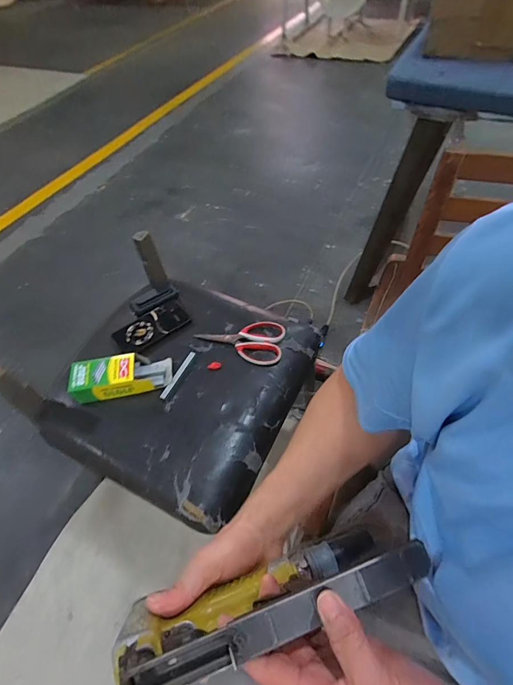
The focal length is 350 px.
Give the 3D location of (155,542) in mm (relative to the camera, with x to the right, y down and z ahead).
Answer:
(-265, 523, 912)

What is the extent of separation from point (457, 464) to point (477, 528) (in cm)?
4.9

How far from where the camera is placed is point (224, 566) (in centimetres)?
34.6

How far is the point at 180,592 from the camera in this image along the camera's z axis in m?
0.322

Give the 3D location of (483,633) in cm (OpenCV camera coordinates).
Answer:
(16.9, 21.8, 27.0)

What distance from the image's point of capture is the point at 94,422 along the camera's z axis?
2.121 ft

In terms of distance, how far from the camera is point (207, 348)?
723 millimetres

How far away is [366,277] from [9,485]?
139.7 centimetres

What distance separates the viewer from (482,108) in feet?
2.355

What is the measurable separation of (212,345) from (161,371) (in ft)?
0.381

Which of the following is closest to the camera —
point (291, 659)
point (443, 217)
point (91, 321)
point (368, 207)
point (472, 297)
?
point (472, 297)

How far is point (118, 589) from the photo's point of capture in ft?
2.852

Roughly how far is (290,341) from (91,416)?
412 mm

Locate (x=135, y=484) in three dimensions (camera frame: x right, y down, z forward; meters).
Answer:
(-0.217, 0.253, 0.623)

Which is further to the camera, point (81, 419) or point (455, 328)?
point (81, 419)

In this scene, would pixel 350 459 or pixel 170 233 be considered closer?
pixel 350 459

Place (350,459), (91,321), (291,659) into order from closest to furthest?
(291,659) < (350,459) < (91,321)

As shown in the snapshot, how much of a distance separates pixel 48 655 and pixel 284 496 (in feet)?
2.834

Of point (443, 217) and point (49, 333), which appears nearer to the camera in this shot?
point (443, 217)

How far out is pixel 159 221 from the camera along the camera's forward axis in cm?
182.1

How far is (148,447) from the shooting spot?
24.30 inches

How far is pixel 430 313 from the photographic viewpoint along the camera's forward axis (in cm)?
21.5

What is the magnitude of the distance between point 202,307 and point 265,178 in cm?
144.1
